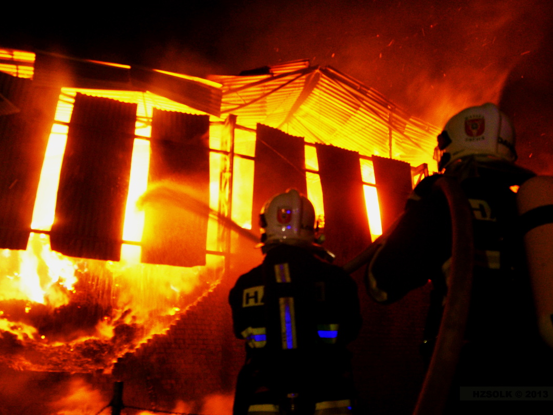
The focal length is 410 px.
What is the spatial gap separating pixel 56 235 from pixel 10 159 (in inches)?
64.7

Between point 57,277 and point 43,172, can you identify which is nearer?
point 57,277

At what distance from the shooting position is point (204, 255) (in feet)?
25.7

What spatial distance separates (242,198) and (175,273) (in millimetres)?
2830

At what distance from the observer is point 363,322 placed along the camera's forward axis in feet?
27.5

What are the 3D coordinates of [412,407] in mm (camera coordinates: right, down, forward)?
(2770, 4073, 8390)

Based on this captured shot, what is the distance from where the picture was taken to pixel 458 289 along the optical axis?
1.73 m

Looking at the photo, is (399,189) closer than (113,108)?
No

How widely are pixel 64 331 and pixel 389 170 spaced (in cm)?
799

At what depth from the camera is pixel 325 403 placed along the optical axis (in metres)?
2.45

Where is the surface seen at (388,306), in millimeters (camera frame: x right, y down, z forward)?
(2299, 2040, 8460)

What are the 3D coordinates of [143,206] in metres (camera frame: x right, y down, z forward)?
(-2.49, -0.02, 7.81)

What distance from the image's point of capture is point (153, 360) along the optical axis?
674 centimetres

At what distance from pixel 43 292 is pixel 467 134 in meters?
7.85

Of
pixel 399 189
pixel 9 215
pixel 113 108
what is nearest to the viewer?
pixel 9 215

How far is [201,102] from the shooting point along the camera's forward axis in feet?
30.1

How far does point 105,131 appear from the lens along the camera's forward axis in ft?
26.9

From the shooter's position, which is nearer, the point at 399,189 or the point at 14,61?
the point at 14,61

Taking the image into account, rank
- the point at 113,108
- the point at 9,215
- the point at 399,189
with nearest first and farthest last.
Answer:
1. the point at 9,215
2. the point at 113,108
3. the point at 399,189

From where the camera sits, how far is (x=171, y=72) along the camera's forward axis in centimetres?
874

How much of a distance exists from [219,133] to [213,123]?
811mm

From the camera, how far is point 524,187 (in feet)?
6.60

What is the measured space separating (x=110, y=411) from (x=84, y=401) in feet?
1.31
